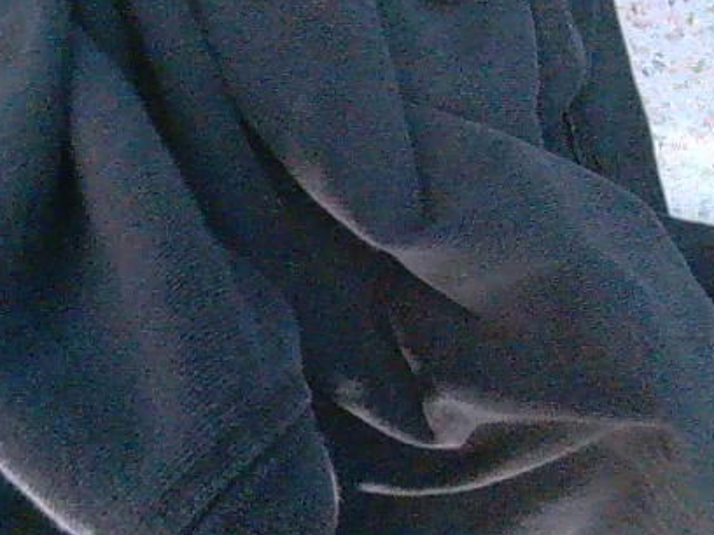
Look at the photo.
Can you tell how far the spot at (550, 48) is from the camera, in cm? Approximately 21.4 cm.
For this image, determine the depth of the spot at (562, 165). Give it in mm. Estimated at 188 mm.
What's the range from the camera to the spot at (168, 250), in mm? Around 119 mm.
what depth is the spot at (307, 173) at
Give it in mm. 178 mm, roughly.
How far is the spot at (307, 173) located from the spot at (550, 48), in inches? It's about 3.5 in.
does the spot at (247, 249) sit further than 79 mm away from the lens yes
